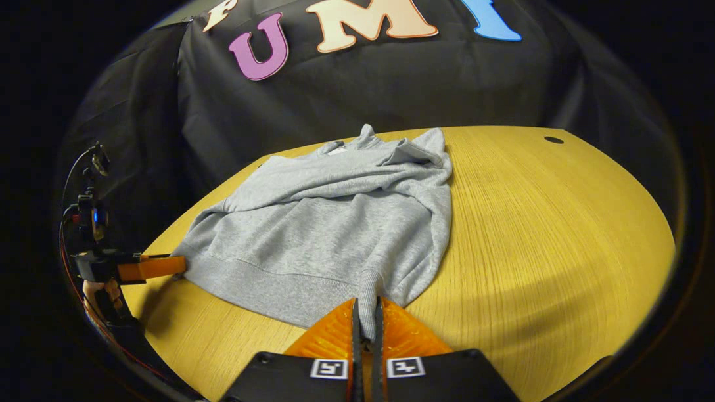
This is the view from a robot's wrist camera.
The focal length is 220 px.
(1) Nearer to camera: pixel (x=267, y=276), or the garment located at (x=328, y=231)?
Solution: pixel (x=267, y=276)
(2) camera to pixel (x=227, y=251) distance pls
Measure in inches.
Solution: 9.5 in
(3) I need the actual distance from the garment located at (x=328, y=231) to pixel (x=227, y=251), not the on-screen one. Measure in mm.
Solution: 153 mm
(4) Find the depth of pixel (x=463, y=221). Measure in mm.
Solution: 207 mm
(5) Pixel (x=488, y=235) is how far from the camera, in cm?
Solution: 17.8 cm
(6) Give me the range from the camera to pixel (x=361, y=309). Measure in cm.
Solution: 11.8 cm
